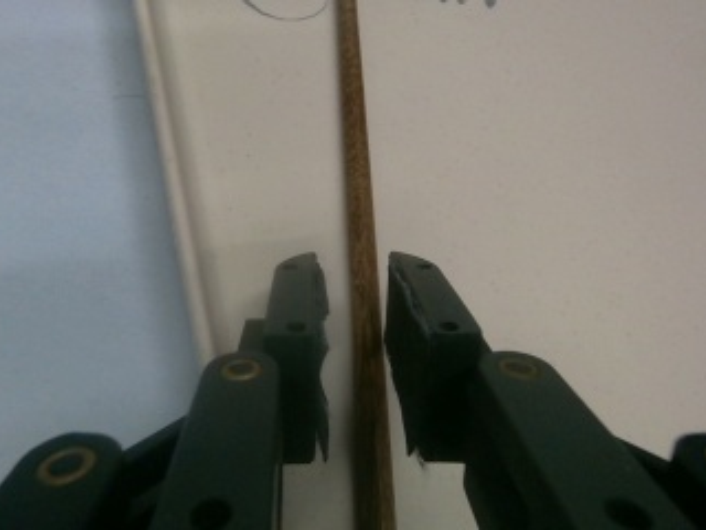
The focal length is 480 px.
So how far away from us is the spot at (12,442) in this picture?
Options: 33.3 cm | 65.9 cm | 16.8 cm | 8.5 cm
-> 8.5 cm
Of the spot at (230,285) and the spot at (446,62), which sits deeper in the scene?
Options: the spot at (230,285) | the spot at (446,62)
-> the spot at (446,62)
At what distance from the camera does the spot at (685,255) appear?
Options: 17.8 cm | 36.8 cm
-> 17.8 cm
Ranking the spot at (440,338) and the spot at (115,226) by distance from the camera, which comes out farther?
Options: the spot at (440,338) | the spot at (115,226)
-> the spot at (115,226)
What's the camera's distance to the spot at (391,78)?
Options: 14.6 cm | 3.4 cm | 9.0 cm | 5.5 cm
-> 14.6 cm
